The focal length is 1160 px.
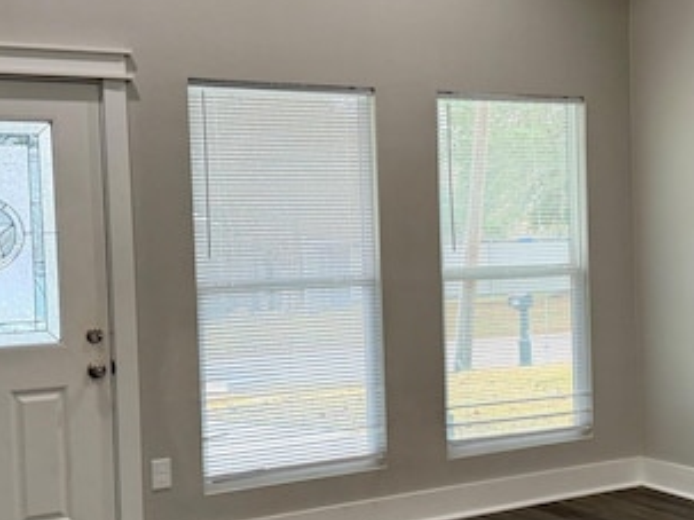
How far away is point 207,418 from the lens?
4.85 meters

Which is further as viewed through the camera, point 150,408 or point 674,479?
point 674,479

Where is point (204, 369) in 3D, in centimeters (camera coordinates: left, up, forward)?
(57, -45, 485)

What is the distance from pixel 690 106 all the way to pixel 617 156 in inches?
19.3

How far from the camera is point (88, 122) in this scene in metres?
4.61

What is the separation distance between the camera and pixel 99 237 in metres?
4.62

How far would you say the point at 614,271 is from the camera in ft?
18.8

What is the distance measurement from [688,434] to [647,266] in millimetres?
863

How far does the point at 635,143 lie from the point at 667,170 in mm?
271

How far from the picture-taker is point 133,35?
468 cm

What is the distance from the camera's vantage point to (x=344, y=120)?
510 cm

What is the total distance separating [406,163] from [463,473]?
146 cm

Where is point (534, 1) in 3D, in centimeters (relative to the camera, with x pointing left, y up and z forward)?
(-90, 124, 549)

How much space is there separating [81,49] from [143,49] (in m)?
0.25

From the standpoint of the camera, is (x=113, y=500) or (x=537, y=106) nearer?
(x=113, y=500)

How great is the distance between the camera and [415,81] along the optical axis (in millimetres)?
5215

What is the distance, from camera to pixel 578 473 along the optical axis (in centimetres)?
563

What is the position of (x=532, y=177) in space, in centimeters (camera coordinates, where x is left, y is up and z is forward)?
(-90, 40, 555)

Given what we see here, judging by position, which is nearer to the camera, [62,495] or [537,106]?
[62,495]

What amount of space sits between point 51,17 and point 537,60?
2224 millimetres

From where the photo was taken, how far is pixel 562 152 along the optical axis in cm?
562
